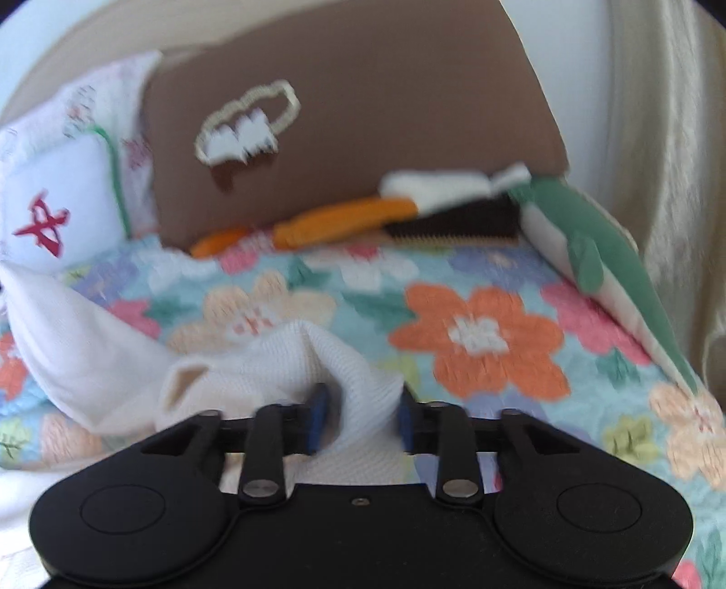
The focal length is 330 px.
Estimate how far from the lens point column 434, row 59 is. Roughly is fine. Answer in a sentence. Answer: The distance between the lens and point column 434, row 59 is 35 cm.
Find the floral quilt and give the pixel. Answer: column 477, row 335
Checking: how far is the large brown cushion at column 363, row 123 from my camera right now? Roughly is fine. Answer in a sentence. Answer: From where the picture was taken, the large brown cushion at column 363, row 123 is about 38 cm away.
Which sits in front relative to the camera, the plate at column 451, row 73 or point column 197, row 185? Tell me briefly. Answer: I can't find the plate in this picture.
